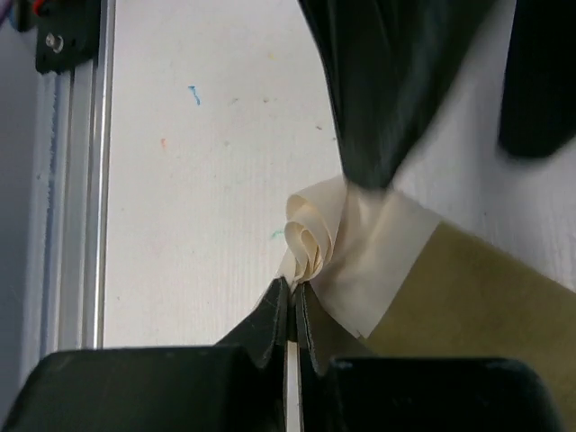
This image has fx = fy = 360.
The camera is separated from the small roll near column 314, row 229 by 5.1 in.
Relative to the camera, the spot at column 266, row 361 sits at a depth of 2.7 in.
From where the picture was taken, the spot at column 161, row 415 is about 1.2 in away.
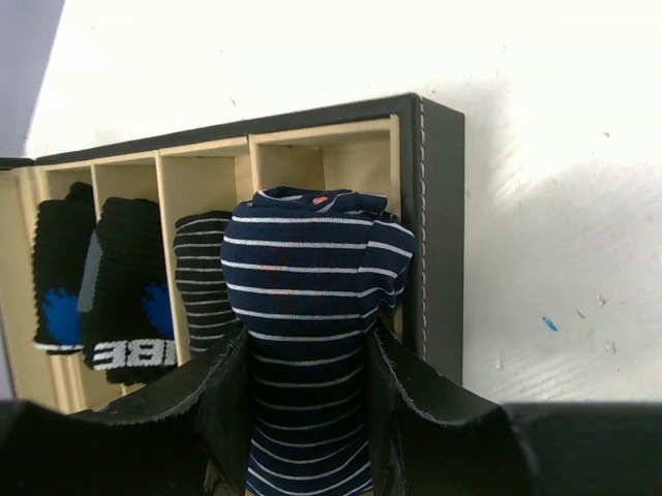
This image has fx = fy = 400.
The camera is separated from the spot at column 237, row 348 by 4.1 in.
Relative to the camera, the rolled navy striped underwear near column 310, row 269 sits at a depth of 4.2 in.
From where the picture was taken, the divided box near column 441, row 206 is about 5.3 in away.
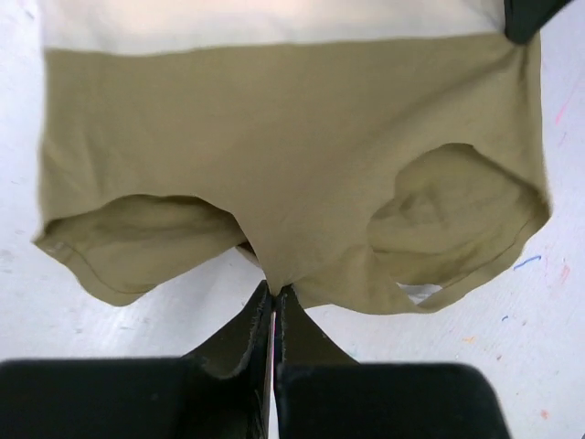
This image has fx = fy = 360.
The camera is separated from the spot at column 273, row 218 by 7.9 in.
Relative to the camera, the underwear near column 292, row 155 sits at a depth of 8.0 in.
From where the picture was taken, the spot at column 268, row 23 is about 7.8 in away.
